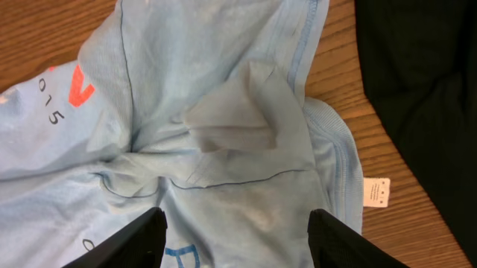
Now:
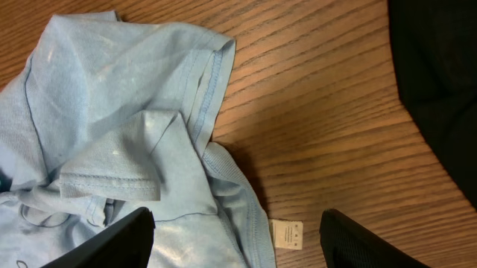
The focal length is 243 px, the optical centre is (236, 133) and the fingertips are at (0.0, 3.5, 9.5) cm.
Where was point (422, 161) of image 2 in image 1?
[383, 150]
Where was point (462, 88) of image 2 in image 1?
[417, 84]
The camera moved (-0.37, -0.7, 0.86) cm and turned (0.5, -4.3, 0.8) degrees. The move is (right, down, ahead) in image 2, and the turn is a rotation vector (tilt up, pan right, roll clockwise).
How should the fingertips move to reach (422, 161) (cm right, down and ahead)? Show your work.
Match in image 1: (383, 150)
Lens distortion: small, but there's too little parallax to triangulate reliably
Estimated depth ≈ 18.1 cm
Right of the camera ≈ 14.1 cm
Down from the camera ≈ 2.1 cm
Offset = (right, down, depth) − fingertips = (14.1, 2.1, 18.1) − (0.0, 3.5, 9.5) = (14.1, -1.4, 8.6) cm
Would closing now pinch that exact spot? no
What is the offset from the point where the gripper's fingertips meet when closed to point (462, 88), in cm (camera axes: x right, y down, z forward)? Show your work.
Match in image 1: (417, 84)
Lens distortion: small
Without the rotation = (417, 84) rotated by (-0.5, 4.3, -0.8) degrees = (446, 80)
Shift in x = 446 − 462 = -16 px
Pixels from centre = 446 − 236 = 210 px
Depth = (focal length × move right − pixels from centre × move ahead) / shift = (243 × (-0.37) − 210 × 0.86) / (-16) = (-89.91 − 180.6) / (-16) = -270.51 / (-16) = 16.9 cm
Right of the camera ≈ 16.0 cm
Down from the camera ≈ -3.2 cm
Offset = (right, down, depth) − fingertips = (16.0, -3.2, 16.9) − (0.0, 3.5, 9.5) = (16.0, -6.7, 7.4) cm
Would closing now pinch that exact spot? no
